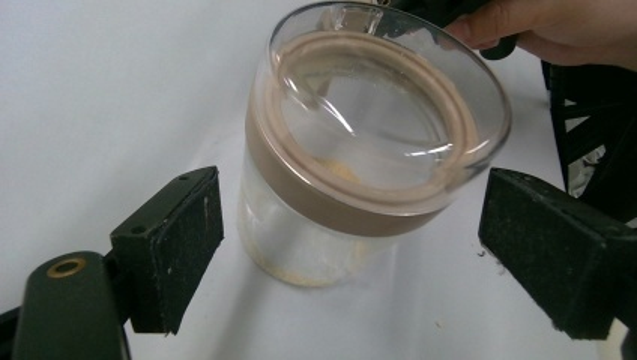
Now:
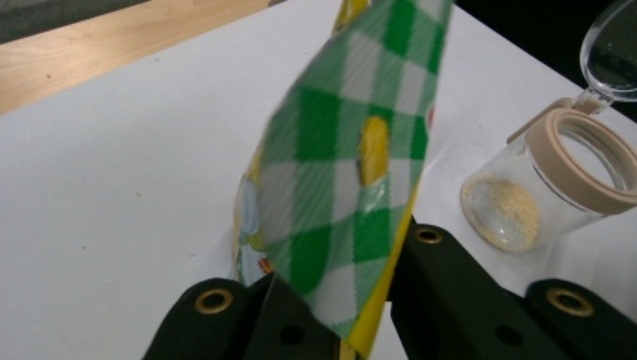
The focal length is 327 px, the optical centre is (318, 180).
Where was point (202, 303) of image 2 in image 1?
on the gripper
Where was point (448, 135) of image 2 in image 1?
[213, 118]
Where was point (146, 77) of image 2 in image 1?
out of view
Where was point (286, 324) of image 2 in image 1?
on the gripper
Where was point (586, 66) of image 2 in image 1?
out of view
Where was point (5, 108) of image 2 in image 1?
out of view
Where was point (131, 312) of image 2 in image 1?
out of view
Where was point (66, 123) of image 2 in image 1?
out of view
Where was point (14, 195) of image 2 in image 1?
out of view
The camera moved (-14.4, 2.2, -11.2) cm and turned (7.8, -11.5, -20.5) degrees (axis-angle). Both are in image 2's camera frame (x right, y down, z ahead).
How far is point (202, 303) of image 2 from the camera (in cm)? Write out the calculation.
Match in image 1: it moves with the camera, so can't triangulate
Estimated depth ≈ 6.4 cm
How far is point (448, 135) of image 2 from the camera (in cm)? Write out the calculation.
Match in image 1: (213, 118)
Lens distortion: small
With the camera's turn undone = (213, 118) rotated by (-7.8, 11.5, 20.5) degrees = (301, 144)
Parallax in x = 301 − 448 = -147 px
Pixels from centre = 301 − 318 = -17 px
Depth = (focal length × move right − pixels from centre × move ahead) / parallax = (327 × (-14.4) − (-17) × (-11.2)) / (-147) = (-4708.8 − 190.4) / (-147) = -4899.2 / (-147) = 33.3 cm
